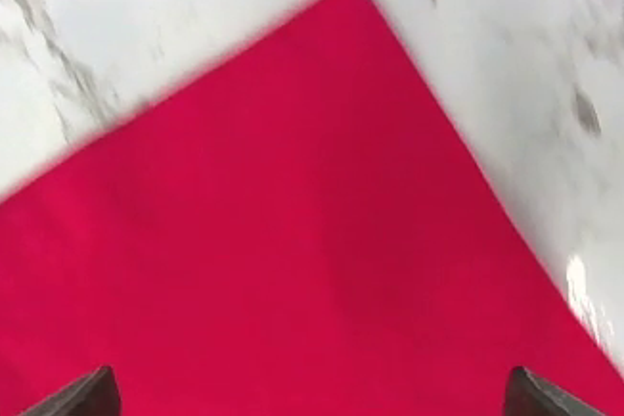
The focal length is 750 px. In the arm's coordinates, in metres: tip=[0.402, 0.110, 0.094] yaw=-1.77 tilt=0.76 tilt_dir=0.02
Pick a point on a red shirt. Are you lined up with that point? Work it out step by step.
Red shirt: at (284, 305)
Spot straight below the gripper: (363, 325)
Offset right in the image ≈ -0.025 m
Offset up in the image ≈ 0.005 m
Image right, in the arm's axes = (cos(yaw), sin(yaw)) = (cos(-1.77), sin(-1.77)) = (-0.198, -0.980)
Image up, in the arm's axes = (-sin(yaw), cos(yaw)) = (0.980, -0.198)
Move = offset right · image right + offset up · image up = -0.025 · (-0.198, -0.980) + 0.005 · (0.980, -0.198) = (0.010, 0.024) m
New position = tip + move = (0.402, 0.110) + (0.010, 0.024) = (0.412, 0.134) m
Length of the move = √(0.010² + 0.024²) = 0.026 m
Lined up (within 0.02 m)? 0.026 ≥ 0.02, so no
